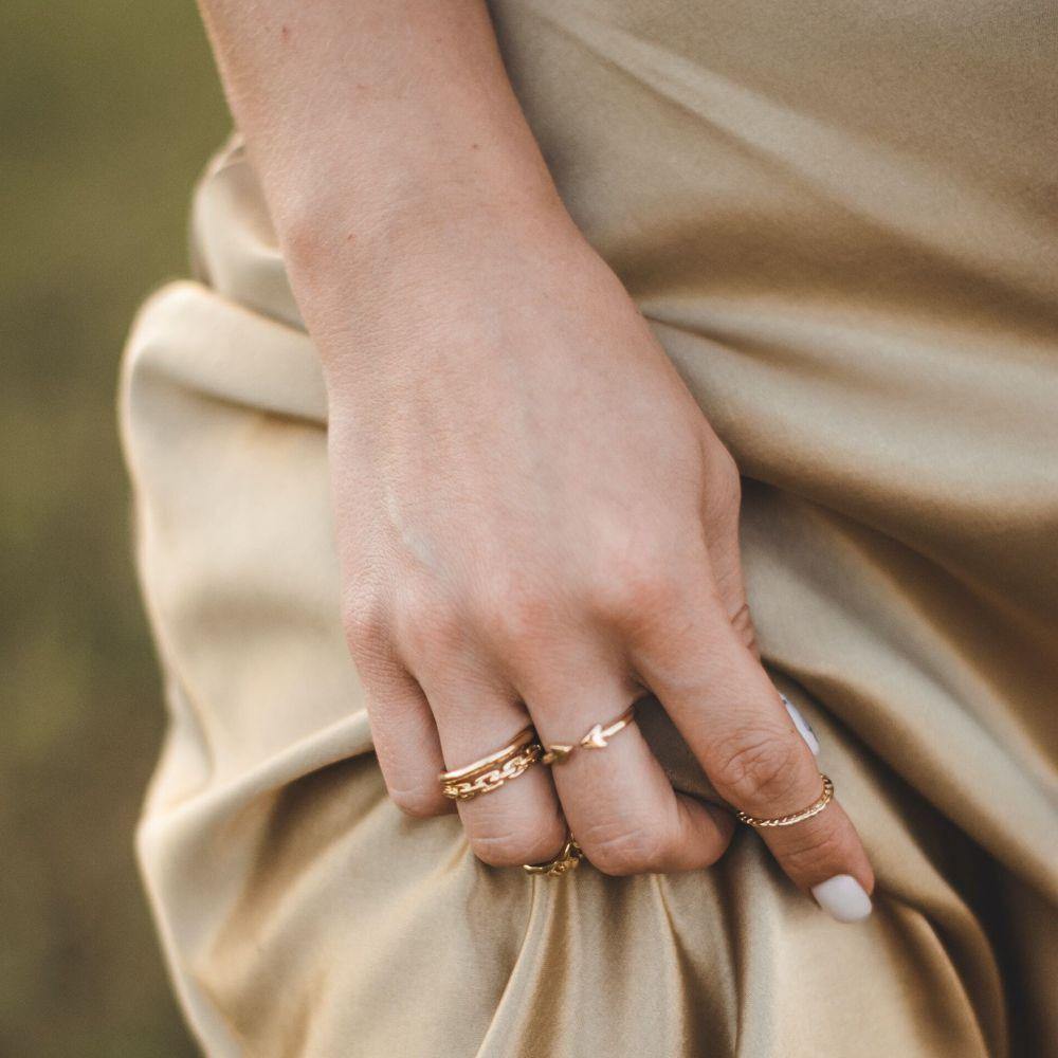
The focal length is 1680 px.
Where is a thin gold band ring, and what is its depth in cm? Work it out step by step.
Location: (794, 815)
Endpoints: (748, 825), (833, 795)
Size in pixels = sqrt((833 - 748)^2 + (825 - 795)^2) = 90 px
True size: about 1.8 cm
Depth = focal length * true size / size in pixels = 1680 * 1.8 / 90 = 33.6 cm
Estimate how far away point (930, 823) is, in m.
0.37
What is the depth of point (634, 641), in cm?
31.5
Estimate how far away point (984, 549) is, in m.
0.35
